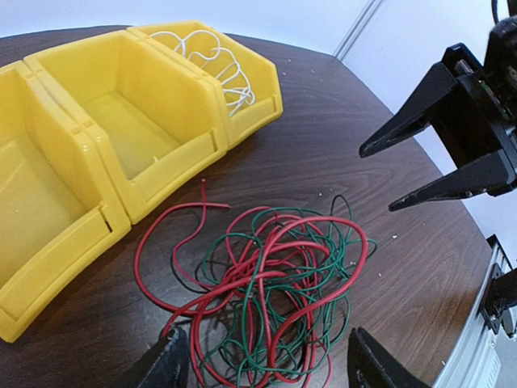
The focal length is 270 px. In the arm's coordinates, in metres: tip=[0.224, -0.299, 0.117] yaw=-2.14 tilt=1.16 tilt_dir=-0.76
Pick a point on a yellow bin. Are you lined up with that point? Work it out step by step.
Yellow bin: pixel (149, 113)
Where the gripper would land, going straight down: (207, 363)
Offset right in the picture ≈ -0.104 m
Offset up in the picture ≈ 0.227 m
Picture right, in the arm's axes = (cos(yaw), sin(yaw)) = (cos(-2.14), sin(-2.14)) = (-0.539, -0.842)
Picture up, in the arm's axes = (-sin(yaw), cos(yaw)) = (0.842, -0.539)
Move = offset right × picture right + offset up × picture up = -0.104 × (-0.539, -0.842) + 0.227 × (0.842, -0.539) = (0.247, -0.035) m
New position = tip + move = (0.224, -0.299) + (0.247, -0.035) = (0.471, -0.334) m
Distance to move = √(0.247² + (-0.035)²) = 0.249 m
Lined up (within 0.02 m)? 0.249 ≥ 0.02, so no
